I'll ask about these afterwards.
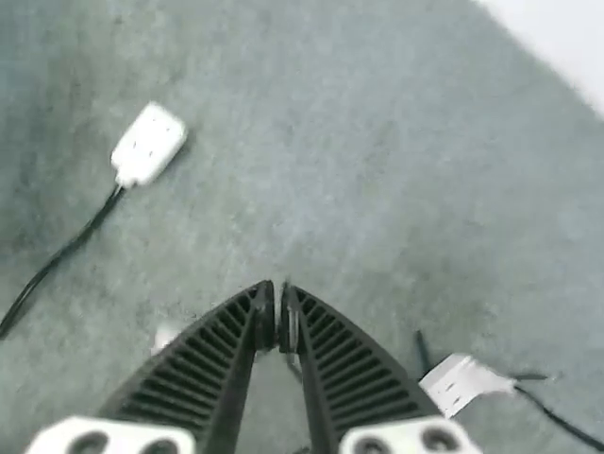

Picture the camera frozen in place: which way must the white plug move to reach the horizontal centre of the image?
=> right
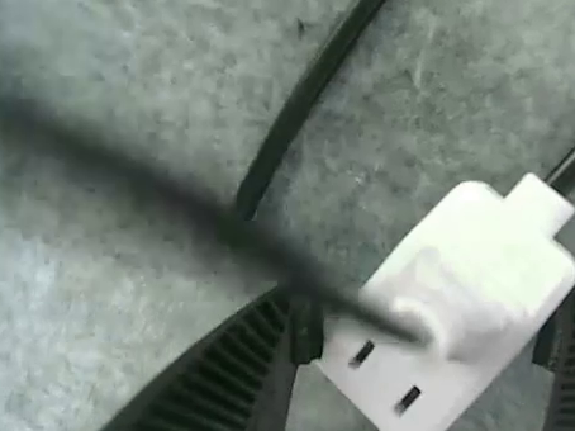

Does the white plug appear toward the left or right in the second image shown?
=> right
